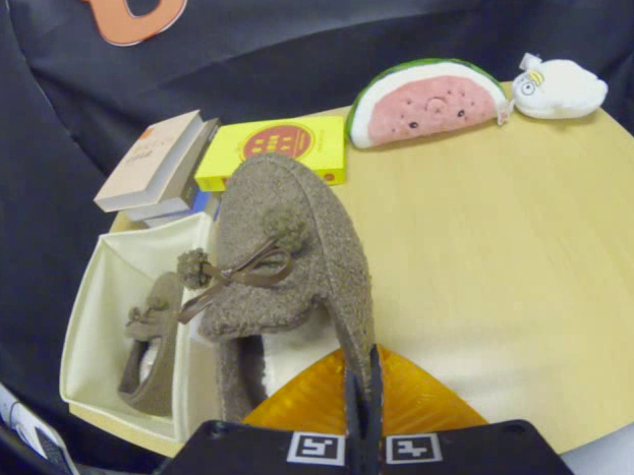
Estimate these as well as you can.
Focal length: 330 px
Depth ordering question: the wooden table near column 551, row 257 in front of the watermelon plush near column 428, row 105 relative to the camera? -> Yes.
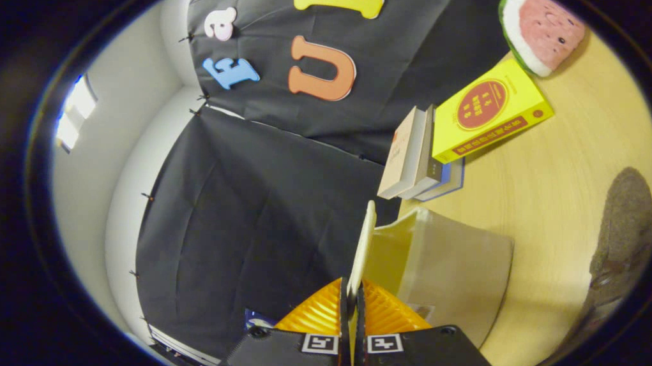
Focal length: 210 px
Depth ordering question: the storage box near column 456, row 267 in front of the yellow book near column 488, row 111 relative to the camera? -> Yes.
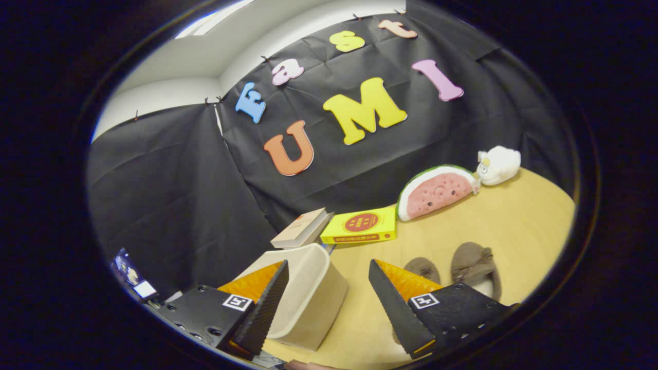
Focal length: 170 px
Depth ordering question: pixel column 432, row 169 in front of pixel column 414, row 157 relative to the camera? -> Yes.
